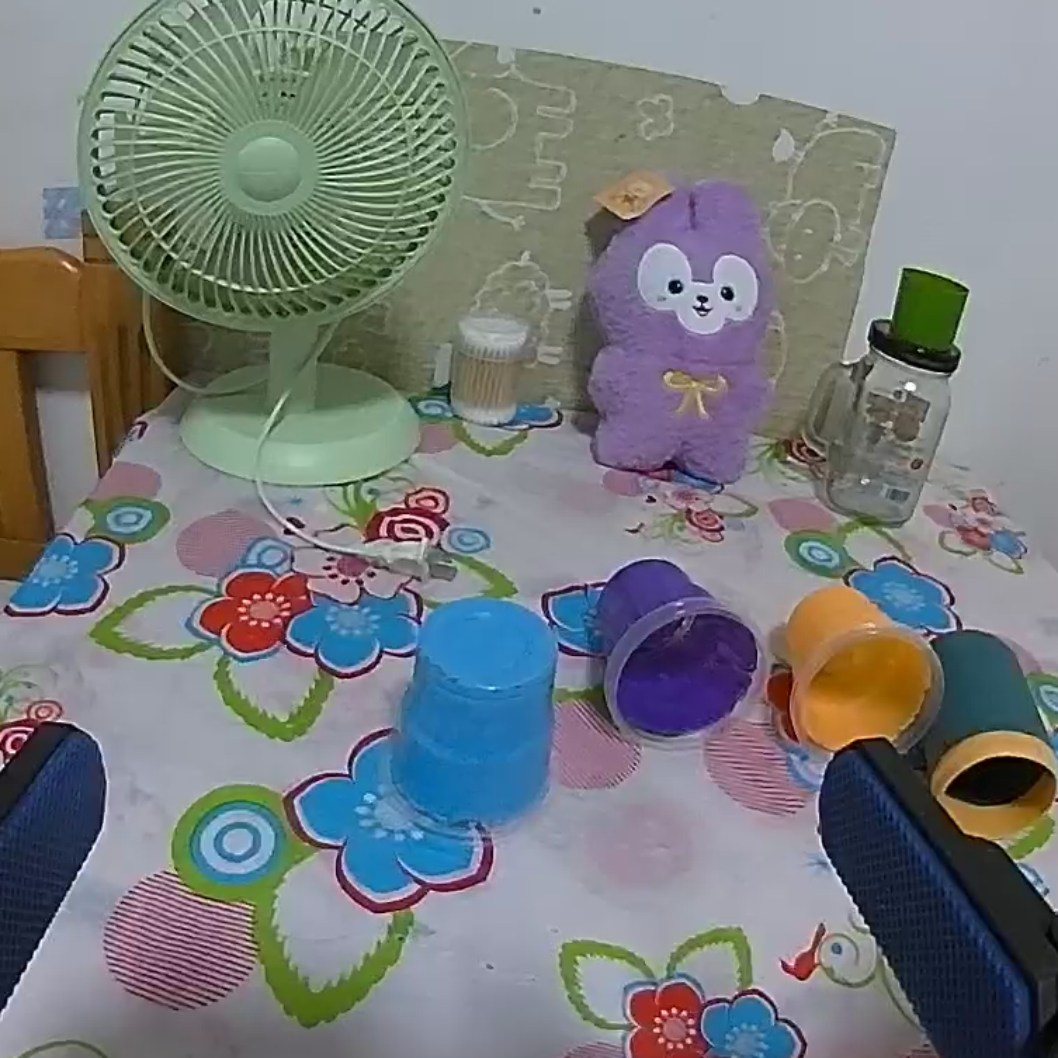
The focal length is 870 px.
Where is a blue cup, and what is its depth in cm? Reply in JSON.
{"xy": [475, 710], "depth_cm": 30.3}
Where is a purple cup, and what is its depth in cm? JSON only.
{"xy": [677, 654], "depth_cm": 40.4}
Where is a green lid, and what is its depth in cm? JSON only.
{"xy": [928, 311], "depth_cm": 52.9}
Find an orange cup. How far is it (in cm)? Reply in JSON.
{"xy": [866, 679], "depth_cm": 40.9}
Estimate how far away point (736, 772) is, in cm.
37.2
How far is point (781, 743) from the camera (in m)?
0.39
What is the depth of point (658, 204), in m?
0.60
